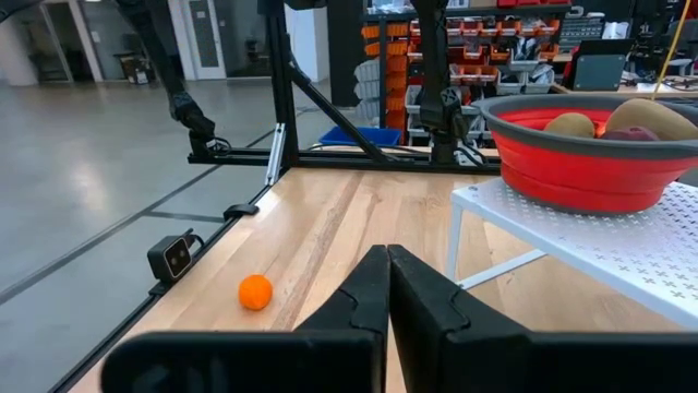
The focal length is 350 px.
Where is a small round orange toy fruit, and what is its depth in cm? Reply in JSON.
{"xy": [255, 290], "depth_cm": 41.7}
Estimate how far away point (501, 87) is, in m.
2.13
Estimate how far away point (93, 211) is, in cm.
249.0
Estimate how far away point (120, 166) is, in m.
3.30
